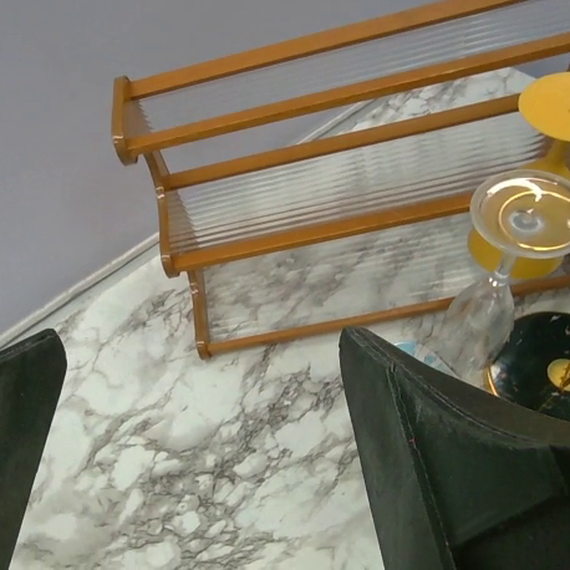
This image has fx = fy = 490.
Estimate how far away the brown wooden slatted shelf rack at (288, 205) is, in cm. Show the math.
Physical span ≈ 33.2 cm
Edge pixels: (357, 23), (428, 311)
Span in the image = √((428 - 357)² + (311 - 23)²) = 297 px
Depth = focal length × physical span / span in the image = 490 × 33.2 / 297 = 54.8 cm
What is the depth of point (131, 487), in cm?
56.9
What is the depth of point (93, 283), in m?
0.75
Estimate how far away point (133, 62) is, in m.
0.58
